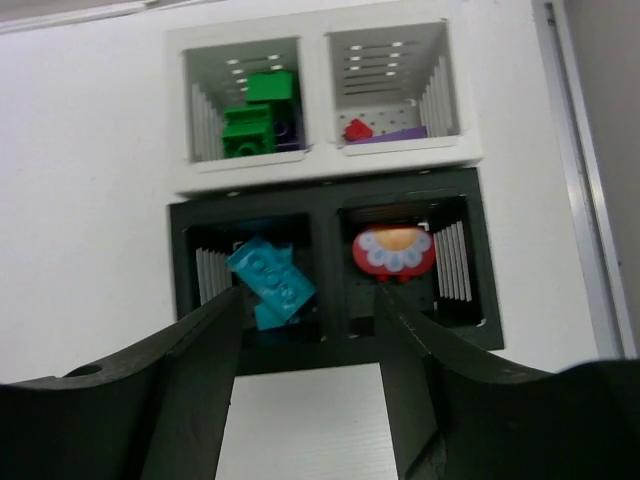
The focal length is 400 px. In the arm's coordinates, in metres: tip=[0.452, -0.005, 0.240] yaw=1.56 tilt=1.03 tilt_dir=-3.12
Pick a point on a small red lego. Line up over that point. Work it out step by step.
Small red lego: pixel (356, 130)
Spot straight below the gripper: (320, 297)
Error right in the image: about 0.027 m
Error up in the image: about 0.138 m
Image right, in the arm's axes = (cos(yaw), sin(yaw)) = (cos(1.56), sin(1.56)) = (0.011, 1.000)
Image up, in the arm's axes = (-sin(yaw), cos(yaw)) = (-1.000, 0.011)
Move = error right * image right + error up * image up = 0.027 * (0.011, 1.000) + 0.138 * (-1.000, 0.011) = (-0.138, 0.029) m
Goal = tip + move = (0.452, -0.005) + (-0.138, 0.029) = (0.314, 0.024) m
Distance to move = sqrt((-0.138)^2 + 0.029^2) = 0.141 m
Lined up before moving (within 0.02 m)? 0.141 >= 0.02, so no
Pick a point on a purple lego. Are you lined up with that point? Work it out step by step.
Purple lego: pixel (412, 132)
Spot straight below the gripper: (320, 297)
Error right in the image: about 0.069 m
Error up in the image: about 0.127 m
Image right, in the arm's axes = (cos(yaw), sin(yaw)) = (cos(1.56), sin(1.56)) = (0.011, 1.000)
Image up, in the arm's axes = (-sin(yaw), cos(yaw)) = (-1.000, 0.011)
Move = error right * image right + error up * image up = 0.069 * (0.011, 1.000) + 0.127 * (-1.000, 0.011) = (-0.126, 0.070) m
Goal = tip + move = (0.452, -0.005) + (-0.126, 0.070) = (0.326, 0.065) m
Distance to move = sqrt((-0.126)^2 + 0.070^2) = 0.144 m
Lined up (within 0.02 m)? 0.144 >= 0.02, so no
